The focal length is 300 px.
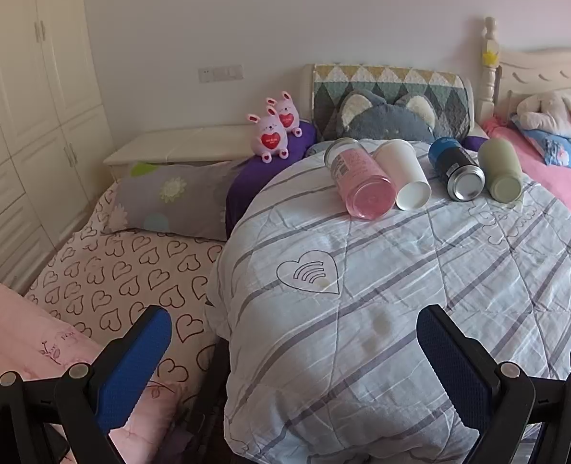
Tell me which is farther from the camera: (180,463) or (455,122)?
(455,122)

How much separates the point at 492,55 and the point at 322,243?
1.264 meters

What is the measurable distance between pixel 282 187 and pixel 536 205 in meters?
0.433

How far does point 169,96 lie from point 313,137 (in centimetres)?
97.1

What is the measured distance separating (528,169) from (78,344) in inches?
55.87

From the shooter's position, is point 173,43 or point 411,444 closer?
point 411,444

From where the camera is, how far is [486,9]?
795mm

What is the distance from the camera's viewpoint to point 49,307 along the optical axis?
82.5 cm

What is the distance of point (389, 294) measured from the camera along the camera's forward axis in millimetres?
274

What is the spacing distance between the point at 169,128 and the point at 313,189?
4.967 feet

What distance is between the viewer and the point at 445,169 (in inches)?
15.41

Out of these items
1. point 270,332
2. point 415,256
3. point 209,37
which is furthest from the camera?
point 209,37

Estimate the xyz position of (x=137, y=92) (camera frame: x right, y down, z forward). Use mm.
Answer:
(-920, -851, 1518)

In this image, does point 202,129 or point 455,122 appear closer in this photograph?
point 455,122

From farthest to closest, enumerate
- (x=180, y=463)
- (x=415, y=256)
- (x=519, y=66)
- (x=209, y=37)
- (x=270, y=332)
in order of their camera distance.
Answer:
(x=209, y=37), (x=519, y=66), (x=180, y=463), (x=415, y=256), (x=270, y=332)

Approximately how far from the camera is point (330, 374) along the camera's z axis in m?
0.224

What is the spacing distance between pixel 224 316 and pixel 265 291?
0.178 metres

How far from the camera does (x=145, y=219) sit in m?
1.107

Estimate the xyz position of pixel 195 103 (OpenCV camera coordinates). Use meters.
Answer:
(-0.506, -0.710, 1.493)

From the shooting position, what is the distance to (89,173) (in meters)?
1.618

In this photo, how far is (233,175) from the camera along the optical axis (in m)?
1.072

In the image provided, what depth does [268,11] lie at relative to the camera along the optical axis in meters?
1.099

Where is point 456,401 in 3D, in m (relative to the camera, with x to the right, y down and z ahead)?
(0.054, 0.055, 0.072)
